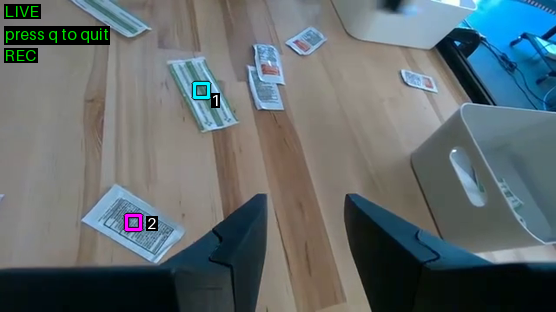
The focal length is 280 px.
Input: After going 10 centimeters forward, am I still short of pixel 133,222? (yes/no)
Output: No.
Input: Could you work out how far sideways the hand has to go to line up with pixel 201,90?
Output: 9.4 centimeters to the left.
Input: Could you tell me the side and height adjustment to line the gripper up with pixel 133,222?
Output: 12.1 centimeters to the left / 6.1 centimeters down.
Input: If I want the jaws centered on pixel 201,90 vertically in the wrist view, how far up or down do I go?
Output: 1.9 centimeters up.
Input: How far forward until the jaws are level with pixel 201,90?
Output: 19.0 centimeters.
